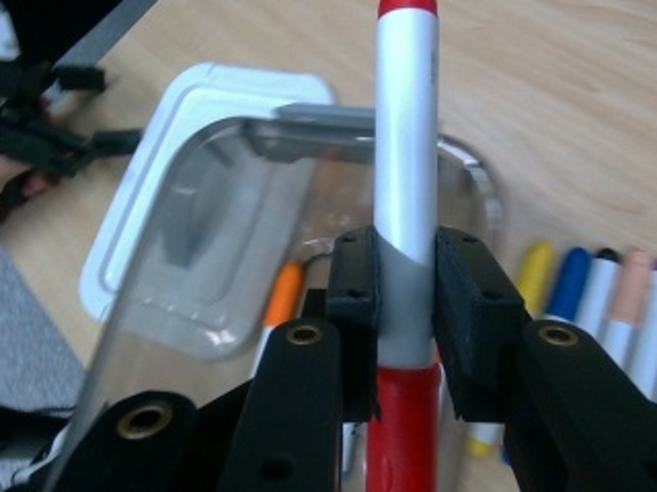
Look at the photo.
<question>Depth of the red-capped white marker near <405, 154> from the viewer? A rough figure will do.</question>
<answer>The picture puts the red-capped white marker near <405, 154> at a depth of 10 cm.</answer>
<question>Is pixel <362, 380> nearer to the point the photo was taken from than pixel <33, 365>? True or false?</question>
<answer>True.</answer>
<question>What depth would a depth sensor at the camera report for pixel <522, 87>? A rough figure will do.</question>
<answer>The distance from the camera to pixel <522, 87> is 32 cm.</answer>
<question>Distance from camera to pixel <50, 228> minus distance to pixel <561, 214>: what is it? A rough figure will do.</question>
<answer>Taking pixel <561, 214> as the reference, pixel <50, 228> is farther away by 14 cm.</answer>
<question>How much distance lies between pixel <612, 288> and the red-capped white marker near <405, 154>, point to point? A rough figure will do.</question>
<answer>Measured in 3D, the distance from pixel <612, 288> to the red-capped white marker near <405, 154> is 22 cm.</answer>
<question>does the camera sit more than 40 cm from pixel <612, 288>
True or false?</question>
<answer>False.</answer>
